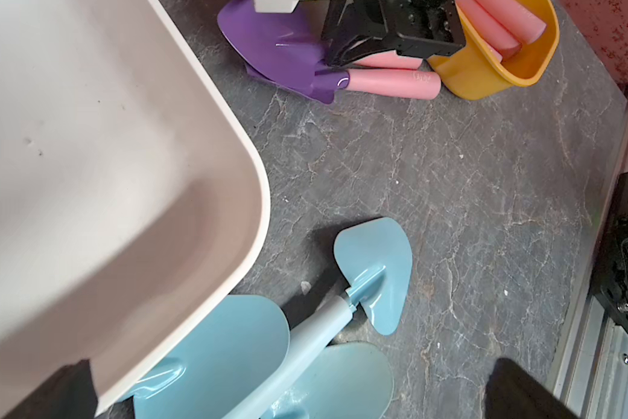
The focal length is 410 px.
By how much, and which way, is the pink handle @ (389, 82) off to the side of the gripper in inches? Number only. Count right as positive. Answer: +3.4
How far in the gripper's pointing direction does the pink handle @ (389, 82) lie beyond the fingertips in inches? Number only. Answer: 10.5
